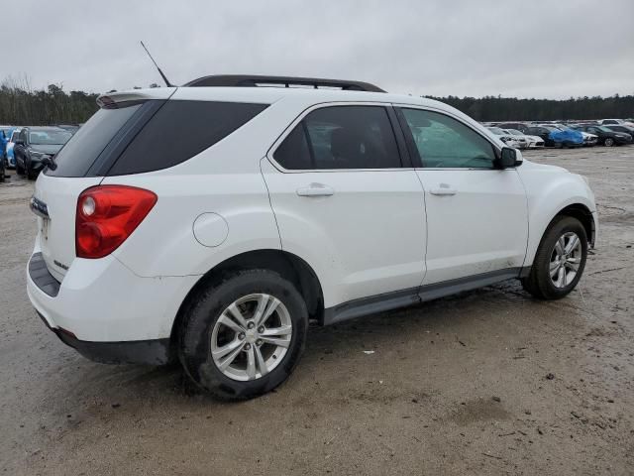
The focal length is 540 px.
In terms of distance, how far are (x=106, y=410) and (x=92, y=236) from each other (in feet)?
3.60

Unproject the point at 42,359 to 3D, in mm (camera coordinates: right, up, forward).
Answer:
(-1943, -858, 3822)

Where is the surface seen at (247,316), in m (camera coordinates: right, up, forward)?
(-0.41, -0.46, 3.18)

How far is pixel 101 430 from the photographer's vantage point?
2939mm

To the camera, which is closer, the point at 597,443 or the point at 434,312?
the point at 597,443

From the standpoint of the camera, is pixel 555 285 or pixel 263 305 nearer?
pixel 263 305

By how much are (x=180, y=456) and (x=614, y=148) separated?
122ft

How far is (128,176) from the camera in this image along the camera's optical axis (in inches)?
110

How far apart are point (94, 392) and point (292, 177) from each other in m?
1.81

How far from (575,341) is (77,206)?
3490 millimetres

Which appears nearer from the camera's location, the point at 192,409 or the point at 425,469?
the point at 425,469

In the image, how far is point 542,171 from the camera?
4.59 m

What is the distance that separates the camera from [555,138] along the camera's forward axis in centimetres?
3453

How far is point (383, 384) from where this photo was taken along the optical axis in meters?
3.41

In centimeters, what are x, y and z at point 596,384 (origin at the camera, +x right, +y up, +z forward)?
(174, -91, 336)

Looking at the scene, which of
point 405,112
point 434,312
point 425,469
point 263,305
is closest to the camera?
point 425,469

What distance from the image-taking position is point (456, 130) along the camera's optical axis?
13.7 ft

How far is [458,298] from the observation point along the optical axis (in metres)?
4.99

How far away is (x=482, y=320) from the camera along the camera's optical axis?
445 cm

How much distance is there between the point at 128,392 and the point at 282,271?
3.97ft

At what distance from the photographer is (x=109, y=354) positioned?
2805 mm

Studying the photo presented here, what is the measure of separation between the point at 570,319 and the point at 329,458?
2703 millimetres

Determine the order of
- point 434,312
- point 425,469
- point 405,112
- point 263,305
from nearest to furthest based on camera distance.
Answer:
point 425,469, point 263,305, point 405,112, point 434,312
